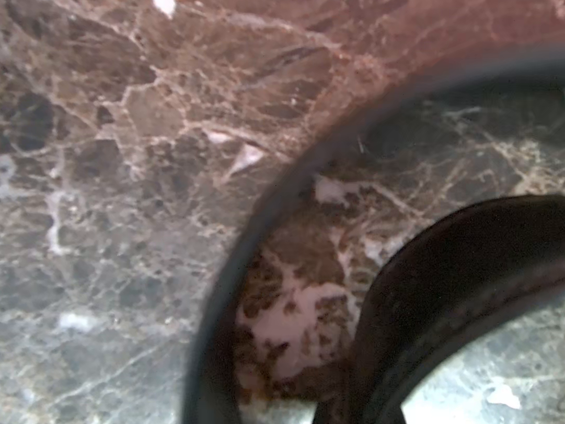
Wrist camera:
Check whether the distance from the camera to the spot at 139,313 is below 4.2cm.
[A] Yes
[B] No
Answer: B
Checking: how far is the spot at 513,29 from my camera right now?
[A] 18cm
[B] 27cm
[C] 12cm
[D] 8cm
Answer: D
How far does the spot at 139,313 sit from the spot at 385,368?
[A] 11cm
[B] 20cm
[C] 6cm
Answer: C
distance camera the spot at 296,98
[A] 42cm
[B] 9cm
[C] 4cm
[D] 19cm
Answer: B
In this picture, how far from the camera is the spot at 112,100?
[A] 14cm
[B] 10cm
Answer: B
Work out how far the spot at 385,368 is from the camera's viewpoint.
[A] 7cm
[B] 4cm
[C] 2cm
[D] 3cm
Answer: A
